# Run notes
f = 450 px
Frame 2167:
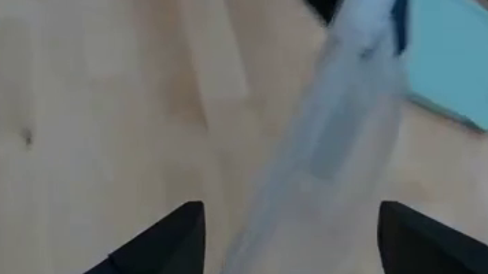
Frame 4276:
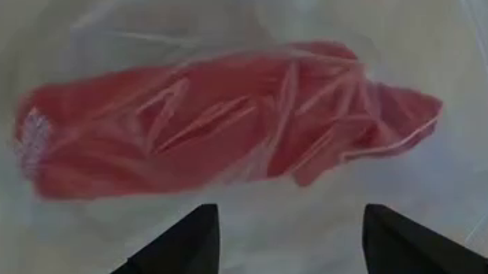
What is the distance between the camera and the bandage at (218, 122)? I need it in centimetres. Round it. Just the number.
16
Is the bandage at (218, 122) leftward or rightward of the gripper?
left
